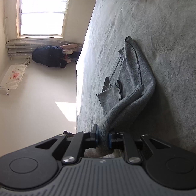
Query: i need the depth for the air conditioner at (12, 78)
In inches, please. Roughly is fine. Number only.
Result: 78
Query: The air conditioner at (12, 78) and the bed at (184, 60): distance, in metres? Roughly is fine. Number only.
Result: 2.83
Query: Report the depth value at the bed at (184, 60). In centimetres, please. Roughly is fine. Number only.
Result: 14
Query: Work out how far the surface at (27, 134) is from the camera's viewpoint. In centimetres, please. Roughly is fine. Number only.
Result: 162
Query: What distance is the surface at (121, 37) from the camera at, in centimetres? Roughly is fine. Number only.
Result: 38
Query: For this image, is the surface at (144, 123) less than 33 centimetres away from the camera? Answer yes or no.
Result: Yes
